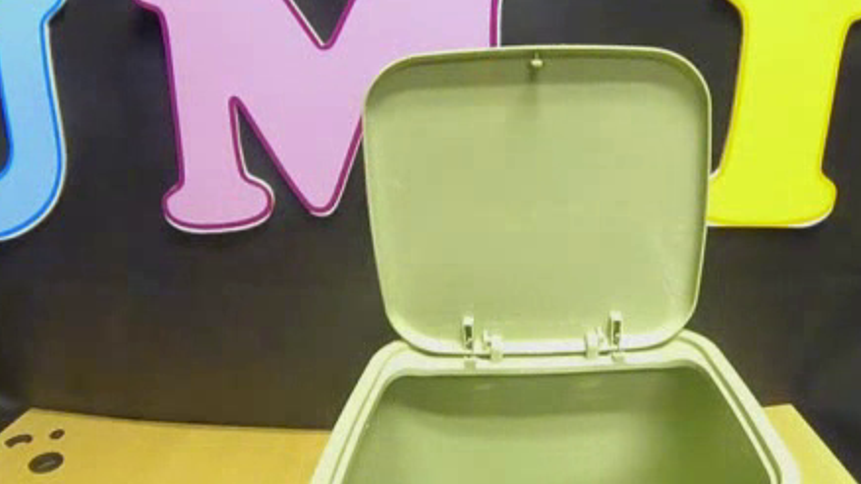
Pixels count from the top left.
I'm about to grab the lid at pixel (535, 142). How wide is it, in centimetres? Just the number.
19.6
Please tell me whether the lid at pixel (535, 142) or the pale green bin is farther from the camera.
pale green bin
